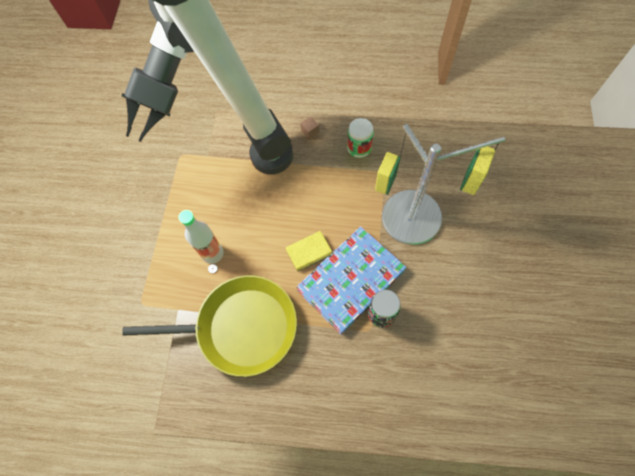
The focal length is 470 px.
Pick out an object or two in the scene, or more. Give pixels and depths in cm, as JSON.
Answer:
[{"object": "jar", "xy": [384, 308], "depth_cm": 104.8}, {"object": "bottle", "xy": [201, 238], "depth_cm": 108.4}, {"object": "pan", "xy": [239, 326], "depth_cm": 115.4}, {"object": "sponge", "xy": [477, 170], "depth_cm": 95.6}]

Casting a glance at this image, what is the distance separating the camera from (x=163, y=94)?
3.135 ft

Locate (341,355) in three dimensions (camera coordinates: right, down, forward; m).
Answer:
(0.058, 0.280, 1.123)

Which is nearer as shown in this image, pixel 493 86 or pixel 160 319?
pixel 160 319

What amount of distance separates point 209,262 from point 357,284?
38.5 centimetres

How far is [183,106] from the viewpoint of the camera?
2242 millimetres

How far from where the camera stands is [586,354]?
110.1cm

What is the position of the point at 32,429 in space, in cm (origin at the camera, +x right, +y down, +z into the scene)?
(-104.7, 70.3, 172.5)

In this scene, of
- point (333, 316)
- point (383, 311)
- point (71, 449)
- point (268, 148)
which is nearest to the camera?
point (383, 311)

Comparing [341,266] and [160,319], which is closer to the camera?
[341,266]

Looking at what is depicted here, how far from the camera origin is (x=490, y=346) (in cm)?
111.7

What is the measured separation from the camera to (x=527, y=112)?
215.3 cm

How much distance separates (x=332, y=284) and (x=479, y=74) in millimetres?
1592

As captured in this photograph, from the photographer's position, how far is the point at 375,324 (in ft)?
3.71

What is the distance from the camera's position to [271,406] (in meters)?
1.09

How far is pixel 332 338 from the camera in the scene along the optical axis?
1.14 metres

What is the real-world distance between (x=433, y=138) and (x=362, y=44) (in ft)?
4.00

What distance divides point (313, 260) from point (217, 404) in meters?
0.41
